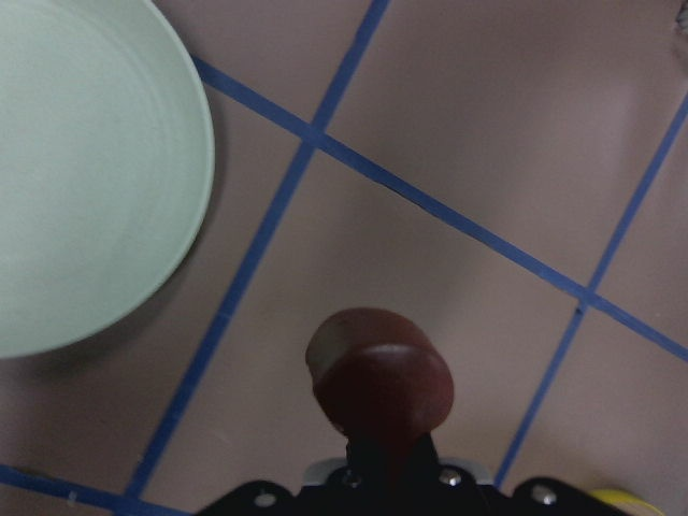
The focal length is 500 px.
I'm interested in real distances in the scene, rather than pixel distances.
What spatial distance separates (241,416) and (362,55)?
0.751 feet

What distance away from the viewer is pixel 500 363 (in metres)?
0.359

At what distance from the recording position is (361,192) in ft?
1.010

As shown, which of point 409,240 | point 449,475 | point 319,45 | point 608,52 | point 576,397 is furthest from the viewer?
point 576,397

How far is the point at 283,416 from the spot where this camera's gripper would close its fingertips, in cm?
16.3

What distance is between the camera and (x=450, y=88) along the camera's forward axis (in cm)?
31.9

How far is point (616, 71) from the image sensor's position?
0.359 meters

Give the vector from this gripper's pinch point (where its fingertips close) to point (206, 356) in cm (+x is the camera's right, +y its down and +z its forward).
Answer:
(-9.4, -0.1, 12.8)

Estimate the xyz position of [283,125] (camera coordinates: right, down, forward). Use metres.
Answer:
(-0.038, -0.076, 0.287)

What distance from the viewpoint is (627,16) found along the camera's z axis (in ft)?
1.168

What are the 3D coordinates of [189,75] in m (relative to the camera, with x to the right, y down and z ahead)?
(-0.078, -0.089, 0.244)

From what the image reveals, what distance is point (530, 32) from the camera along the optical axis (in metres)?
0.332

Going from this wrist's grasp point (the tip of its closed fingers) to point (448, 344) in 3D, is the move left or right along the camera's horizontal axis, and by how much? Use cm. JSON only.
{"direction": "right", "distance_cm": 5.7}

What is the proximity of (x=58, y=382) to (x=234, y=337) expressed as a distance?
9.4 centimetres

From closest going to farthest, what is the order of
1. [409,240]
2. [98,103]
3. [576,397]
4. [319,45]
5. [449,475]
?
[449,475]
[98,103]
[319,45]
[409,240]
[576,397]

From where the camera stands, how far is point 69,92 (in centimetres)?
24.6

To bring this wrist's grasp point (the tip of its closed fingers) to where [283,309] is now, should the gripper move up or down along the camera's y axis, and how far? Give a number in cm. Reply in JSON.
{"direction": "up", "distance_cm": 2.7}

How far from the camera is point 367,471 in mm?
119

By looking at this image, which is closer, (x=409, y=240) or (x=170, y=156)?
(x=170, y=156)

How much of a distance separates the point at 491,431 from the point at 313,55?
0.285 meters

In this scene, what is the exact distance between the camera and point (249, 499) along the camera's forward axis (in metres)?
0.104

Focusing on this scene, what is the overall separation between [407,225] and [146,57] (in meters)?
0.176

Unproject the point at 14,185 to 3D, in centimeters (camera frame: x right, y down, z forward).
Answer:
(-16.4, -3.5, 24.4)

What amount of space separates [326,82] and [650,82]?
0.832 feet

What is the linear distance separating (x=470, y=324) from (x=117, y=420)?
0.751 ft

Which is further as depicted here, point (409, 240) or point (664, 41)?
point (664, 41)
